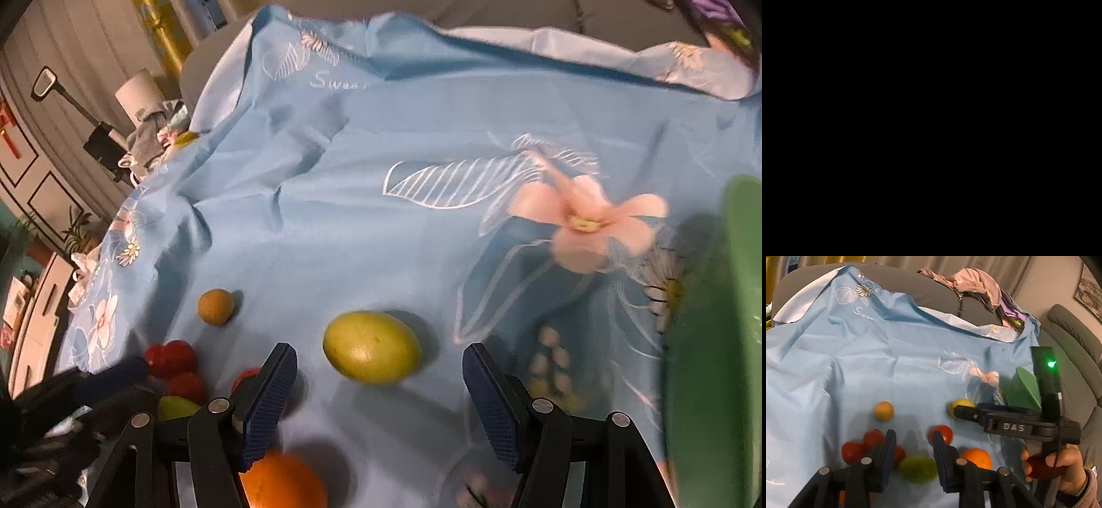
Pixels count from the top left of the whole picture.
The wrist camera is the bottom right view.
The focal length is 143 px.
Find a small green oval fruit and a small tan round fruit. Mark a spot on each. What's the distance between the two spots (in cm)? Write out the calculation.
Small green oval fruit: at (918, 469), depth ≈ 12.5 cm
Small tan round fruit: at (884, 411), depth ≈ 17.4 cm
Difference across the image ≈ 6.7 cm
Depth difference = 17.4 - 12.5 = 4.9 cm
Total distance = √(difference across the image² + depth difference²) = √(6.7² + 4.9²) = 8.3 cm
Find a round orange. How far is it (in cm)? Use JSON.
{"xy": [977, 457], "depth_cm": 14.9}
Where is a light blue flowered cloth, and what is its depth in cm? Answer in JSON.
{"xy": [881, 358], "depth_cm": 22.1}
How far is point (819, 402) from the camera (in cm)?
13.9
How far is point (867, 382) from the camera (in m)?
0.217
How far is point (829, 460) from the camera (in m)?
0.111
